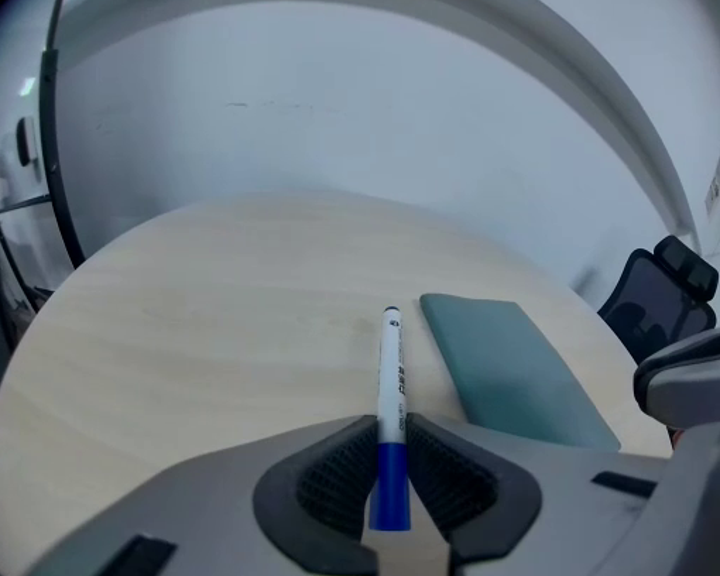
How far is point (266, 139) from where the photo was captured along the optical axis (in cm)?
59.1

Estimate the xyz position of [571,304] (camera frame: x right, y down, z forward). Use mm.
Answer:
(446, 23, 326)

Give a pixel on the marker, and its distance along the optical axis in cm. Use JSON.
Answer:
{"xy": [390, 377], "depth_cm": 12.6}

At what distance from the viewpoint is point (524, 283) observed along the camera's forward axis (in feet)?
1.139

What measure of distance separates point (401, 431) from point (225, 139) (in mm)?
871

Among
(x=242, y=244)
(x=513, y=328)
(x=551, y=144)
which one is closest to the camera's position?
(x=513, y=328)

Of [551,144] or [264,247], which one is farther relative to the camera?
[551,144]

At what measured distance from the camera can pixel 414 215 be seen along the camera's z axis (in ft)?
1.916

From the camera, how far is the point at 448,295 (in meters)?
0.235

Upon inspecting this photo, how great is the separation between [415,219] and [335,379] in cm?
49.4

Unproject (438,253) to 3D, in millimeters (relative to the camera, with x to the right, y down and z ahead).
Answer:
(140, -65, 370)

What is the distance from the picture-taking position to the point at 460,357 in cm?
16.0

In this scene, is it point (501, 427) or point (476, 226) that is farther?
point (476, 226)

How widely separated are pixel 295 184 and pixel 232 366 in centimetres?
67.3

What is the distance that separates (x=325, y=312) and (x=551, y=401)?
22.3cm

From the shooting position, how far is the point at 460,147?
58.7cm

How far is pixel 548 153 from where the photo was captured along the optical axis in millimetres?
546

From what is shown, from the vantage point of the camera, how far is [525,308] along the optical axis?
26.6 cm
